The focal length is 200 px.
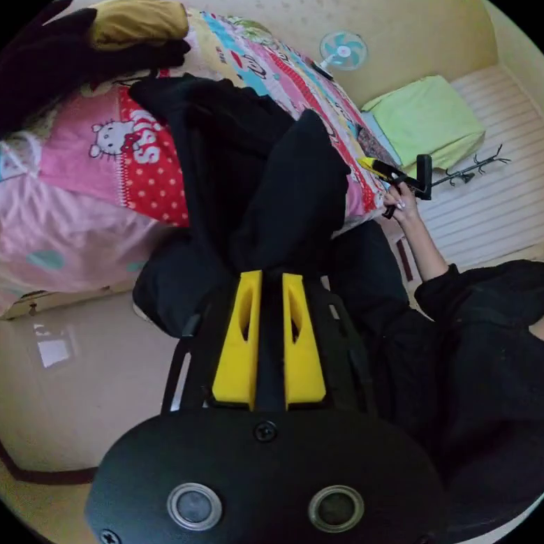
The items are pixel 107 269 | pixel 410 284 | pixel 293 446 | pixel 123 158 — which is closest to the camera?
pixel 293 446

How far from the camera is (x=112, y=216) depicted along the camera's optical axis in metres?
0.19

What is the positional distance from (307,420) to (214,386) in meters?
0.04

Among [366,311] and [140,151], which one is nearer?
[140,151]

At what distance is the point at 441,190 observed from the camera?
5.795ft

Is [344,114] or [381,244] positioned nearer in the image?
[381,244]

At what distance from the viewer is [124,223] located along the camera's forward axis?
0.21m

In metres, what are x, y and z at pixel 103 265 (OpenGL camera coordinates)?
(-0.283, 0.014, -0.260)

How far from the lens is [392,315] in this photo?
1.392 ft

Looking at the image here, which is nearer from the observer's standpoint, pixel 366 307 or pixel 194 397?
pixel 194 397

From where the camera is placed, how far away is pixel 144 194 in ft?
0.67

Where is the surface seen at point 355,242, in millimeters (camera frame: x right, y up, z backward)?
(281, 100, -622)

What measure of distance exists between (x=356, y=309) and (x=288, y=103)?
711 mm

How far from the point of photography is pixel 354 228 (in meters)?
0.64

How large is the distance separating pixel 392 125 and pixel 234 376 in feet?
9.08

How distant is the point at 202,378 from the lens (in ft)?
0.21

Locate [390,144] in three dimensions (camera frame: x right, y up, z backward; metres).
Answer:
(1.369, 1.508, -1.771)

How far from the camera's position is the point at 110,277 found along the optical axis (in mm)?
311

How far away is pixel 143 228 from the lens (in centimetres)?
23.1

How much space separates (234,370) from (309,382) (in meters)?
0.03

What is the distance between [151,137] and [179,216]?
12.6 centimetres

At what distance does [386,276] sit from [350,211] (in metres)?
0.23

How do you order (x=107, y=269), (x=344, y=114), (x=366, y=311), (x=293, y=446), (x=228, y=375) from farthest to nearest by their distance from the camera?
(x=344, y=114) > (x=366, y=311) > (x=107, y=269) > (x=228, y=375) > (x=293, y=446)
